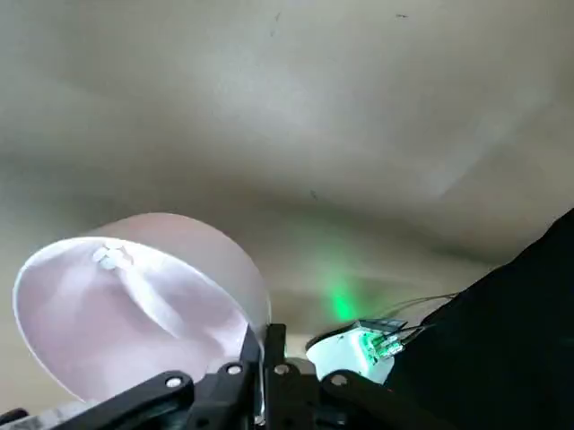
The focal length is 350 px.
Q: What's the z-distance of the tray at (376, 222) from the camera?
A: not in view
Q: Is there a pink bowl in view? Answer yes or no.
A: yes
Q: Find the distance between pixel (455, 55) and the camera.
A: 32.0 centimeters
